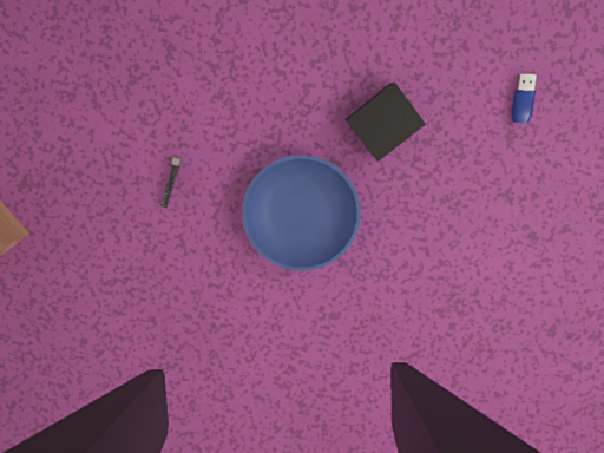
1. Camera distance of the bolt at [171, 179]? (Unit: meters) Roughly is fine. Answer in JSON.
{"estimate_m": 0.44}
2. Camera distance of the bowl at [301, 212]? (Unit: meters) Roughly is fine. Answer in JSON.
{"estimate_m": 0.45}
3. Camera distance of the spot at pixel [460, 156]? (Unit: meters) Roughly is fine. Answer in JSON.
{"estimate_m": 0.44}
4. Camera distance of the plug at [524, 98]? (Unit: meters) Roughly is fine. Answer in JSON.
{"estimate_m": 0.42}
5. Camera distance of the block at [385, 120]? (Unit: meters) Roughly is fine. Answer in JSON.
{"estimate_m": 0.41}
